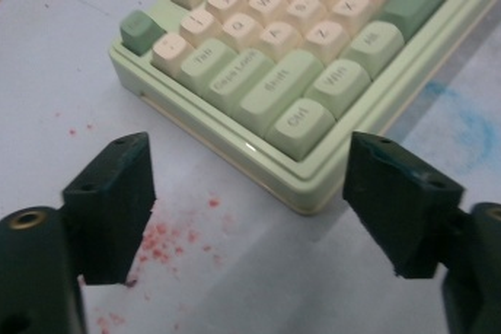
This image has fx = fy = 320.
Q1. To grasp the Ctrl key located at <302, 126>, what opening width is needed?
A1. 22 mm

Q2. Depth reading at the Ctrl key located at <302, 126>?
A2. 117 mm

Q3. Estimate the camera's range to the keyboard located at <274, 76>.
A3. 130 mm

